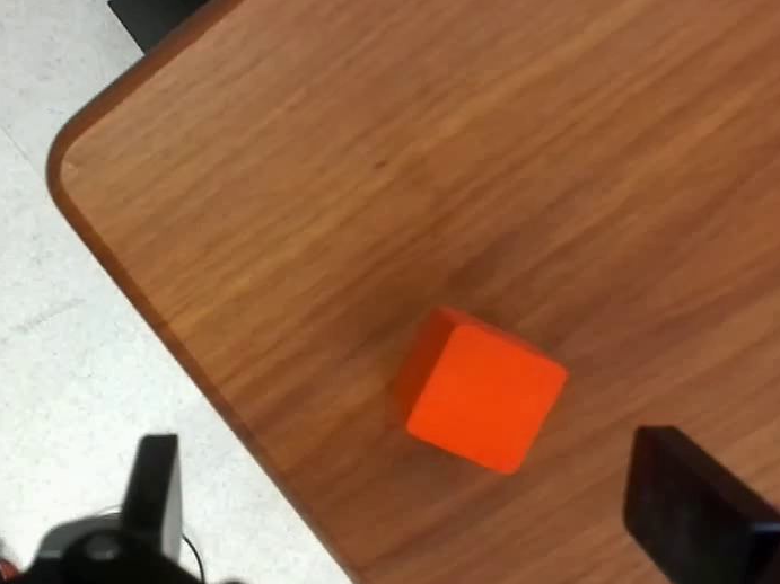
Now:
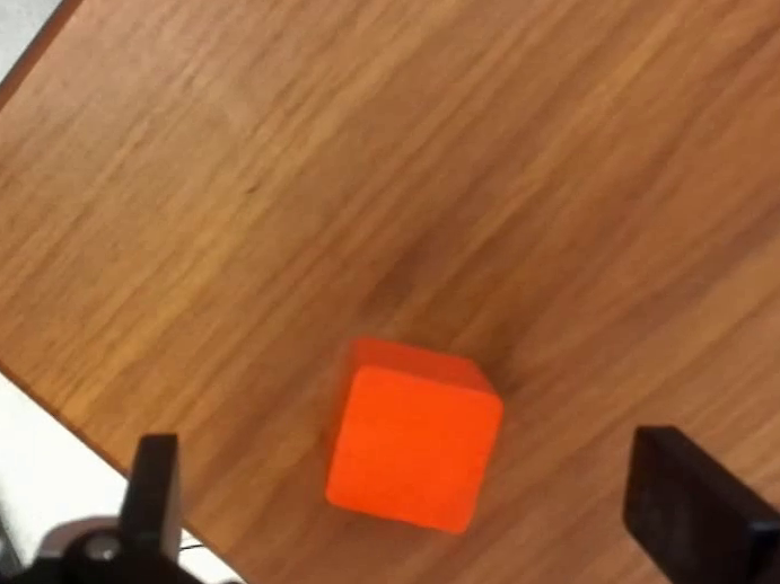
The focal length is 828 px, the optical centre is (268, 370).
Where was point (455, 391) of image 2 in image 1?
[536, 356]
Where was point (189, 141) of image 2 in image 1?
[337, 113]
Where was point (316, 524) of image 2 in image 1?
[367, 461]
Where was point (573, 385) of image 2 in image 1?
[606, 378]
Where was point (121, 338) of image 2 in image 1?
[238, 270]
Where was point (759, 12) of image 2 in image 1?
out of view
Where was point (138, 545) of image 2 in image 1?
on the gripper
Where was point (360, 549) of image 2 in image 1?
[399, 489]
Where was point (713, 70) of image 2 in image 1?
[769, 142]
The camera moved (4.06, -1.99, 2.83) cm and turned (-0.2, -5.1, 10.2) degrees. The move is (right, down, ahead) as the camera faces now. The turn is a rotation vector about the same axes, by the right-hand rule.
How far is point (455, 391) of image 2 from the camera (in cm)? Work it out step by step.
Match in image 1: (536, 356)
Lens distortion: small
With the camera's turn undone = (536, 356) rotated by (0.2, 5.1, -10.2) degrees = (612, 297)
Shift in x = 612 - 455 = 157 px
Pixels from centre = 612 - 268 = 344 px
Depth = (focal length · move right - pixels from centre · move ahead) / shift = (828 · 4.06 - 344 · 2.83) / 157 = (3361.68 - 973.52) / 157 = 2388.16 / 157 = 15.2 cm
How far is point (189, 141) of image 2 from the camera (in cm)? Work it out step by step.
Match in image 1: (337, 113)
Lens distortion: small
With the camera's turn undone = (337, 113) rotated by (0.2, 5.1, -10.2) degrees = (364, 93)
Shift in x = 364 - 189 = 175 px
Pixels from centre = 364 - 268 = 96 px
Depth = (focal length · move right - pixels from centre · move ahead) / shift = (828 · 4.06 - 96 · 2.83) / 175 = (3361.68 - 271.68) / 175 = 3090 / 175 = 17.7 cm
